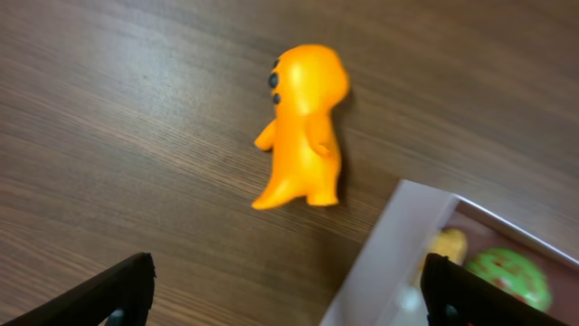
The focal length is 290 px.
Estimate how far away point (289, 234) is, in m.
0.307
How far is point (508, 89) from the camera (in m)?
0.309
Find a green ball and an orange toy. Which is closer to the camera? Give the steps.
Green ball: pixel (505, 268), depth ~ 26.4 cm
Orange toy: pixel (308, 78), depth ~ 23.7 cm
Depths: 23.7 < 26.4
Closer: orange toy
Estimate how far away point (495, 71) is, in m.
0.307
